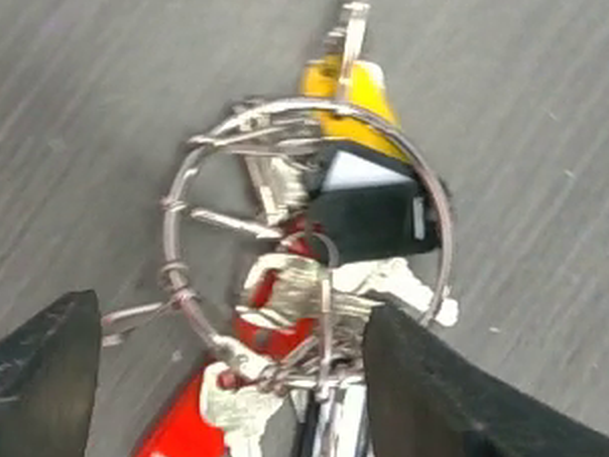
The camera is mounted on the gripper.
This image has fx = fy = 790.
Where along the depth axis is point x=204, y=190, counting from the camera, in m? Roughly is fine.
Estimated at 0.23 m.
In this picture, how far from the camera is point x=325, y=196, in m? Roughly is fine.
Its depth is about 0.23 m.
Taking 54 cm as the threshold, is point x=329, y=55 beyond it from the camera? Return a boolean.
False
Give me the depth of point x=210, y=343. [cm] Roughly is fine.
Roughly 23 cm from the viewpoint.
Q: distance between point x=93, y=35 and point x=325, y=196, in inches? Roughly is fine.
I get 3 in.
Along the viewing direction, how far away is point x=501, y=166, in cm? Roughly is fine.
Around 26 cm.
